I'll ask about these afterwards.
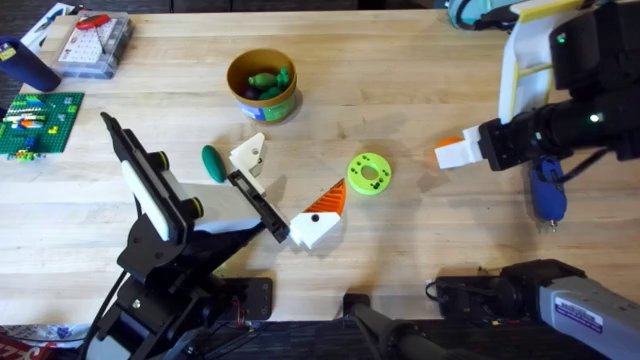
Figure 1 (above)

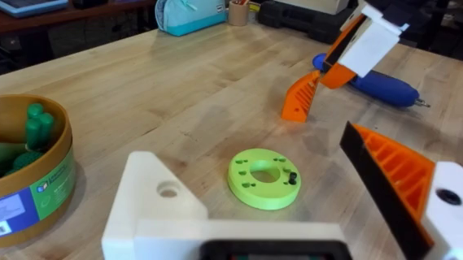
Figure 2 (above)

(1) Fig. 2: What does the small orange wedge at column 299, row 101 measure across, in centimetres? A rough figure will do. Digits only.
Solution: 4
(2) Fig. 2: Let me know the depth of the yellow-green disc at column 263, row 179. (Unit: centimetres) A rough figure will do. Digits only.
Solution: 37
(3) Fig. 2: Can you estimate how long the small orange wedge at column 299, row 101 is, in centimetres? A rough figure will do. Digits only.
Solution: 8
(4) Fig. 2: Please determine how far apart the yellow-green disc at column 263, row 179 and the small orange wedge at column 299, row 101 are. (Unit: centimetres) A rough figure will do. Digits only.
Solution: 16
